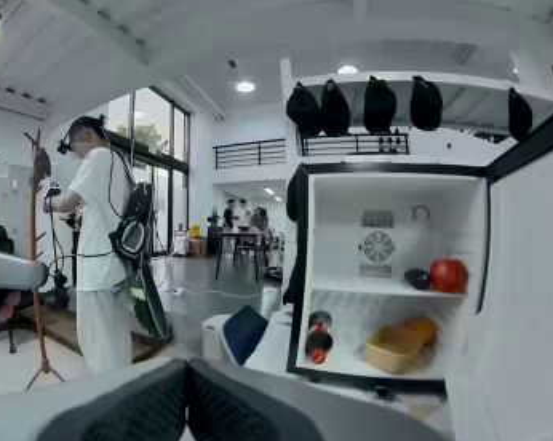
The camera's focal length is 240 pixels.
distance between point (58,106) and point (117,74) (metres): 1.2
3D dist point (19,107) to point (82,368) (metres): 3.3
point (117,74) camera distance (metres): 2.1
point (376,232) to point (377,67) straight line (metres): 3.1
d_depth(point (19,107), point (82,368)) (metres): 0.6
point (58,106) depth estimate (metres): 2.3
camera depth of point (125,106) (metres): 4.1
